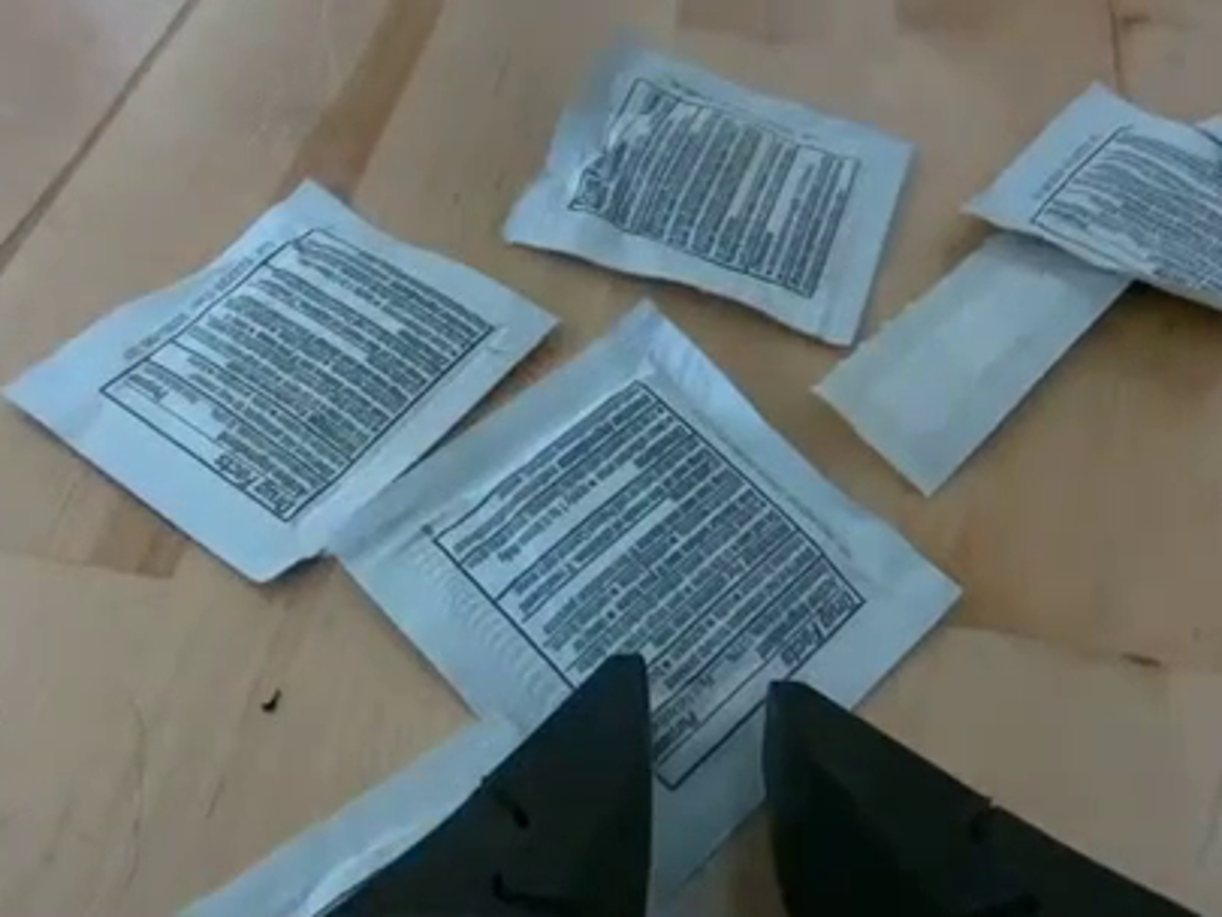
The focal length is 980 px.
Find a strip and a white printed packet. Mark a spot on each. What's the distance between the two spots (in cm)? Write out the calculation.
Strip: pixel (948, 366), depth ≈ 14.0 cm
White printed packet: pixel (264, 387), depth ≈ 13.0 cm
Difference across the image ≈ 9.5 cm
Depth difference = 14.0 − 13.0 = 1.0 cm
Distance = √(difference across the image² + depth difference²) = √(9.5² + 1.0²) = 9.6 cm
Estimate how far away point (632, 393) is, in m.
0.13
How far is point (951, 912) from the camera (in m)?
0.06
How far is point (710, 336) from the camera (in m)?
0.14
